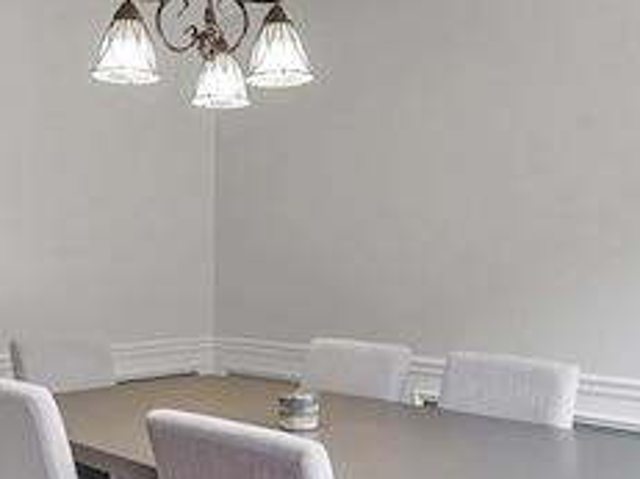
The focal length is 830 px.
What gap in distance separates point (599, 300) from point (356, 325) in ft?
3.60

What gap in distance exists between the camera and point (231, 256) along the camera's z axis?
14.3ft

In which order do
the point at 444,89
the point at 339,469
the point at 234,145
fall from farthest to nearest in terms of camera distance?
the point at 234,145 → the point at 444,89 → the point at 339,469

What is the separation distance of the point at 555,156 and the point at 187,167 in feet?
6.31

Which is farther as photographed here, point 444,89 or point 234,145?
point 234,145

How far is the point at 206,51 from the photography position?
6.76 feet

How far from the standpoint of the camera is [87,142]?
3.86 meters

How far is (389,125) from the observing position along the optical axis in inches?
146

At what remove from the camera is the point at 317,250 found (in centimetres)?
395

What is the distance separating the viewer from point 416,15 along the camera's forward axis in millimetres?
3617

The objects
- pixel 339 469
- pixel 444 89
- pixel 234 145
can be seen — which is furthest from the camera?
pixel 234 145

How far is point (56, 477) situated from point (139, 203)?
2380 mm

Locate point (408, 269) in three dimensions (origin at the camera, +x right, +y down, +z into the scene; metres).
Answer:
(0.36, 0.13, 3.63)

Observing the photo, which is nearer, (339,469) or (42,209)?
(339,469)

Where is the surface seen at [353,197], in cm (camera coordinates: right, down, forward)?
(13, -19, 382)

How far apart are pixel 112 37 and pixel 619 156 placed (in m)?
1.91

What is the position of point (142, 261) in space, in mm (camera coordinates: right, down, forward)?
(-909, 113, 4102)

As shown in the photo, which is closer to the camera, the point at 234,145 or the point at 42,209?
the point at 42,209

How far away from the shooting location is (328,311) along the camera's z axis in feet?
12.8

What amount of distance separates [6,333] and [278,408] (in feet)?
5.36

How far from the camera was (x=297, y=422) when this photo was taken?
2283mm

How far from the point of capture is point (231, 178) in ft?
14.3

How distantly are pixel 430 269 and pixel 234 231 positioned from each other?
3.99ft
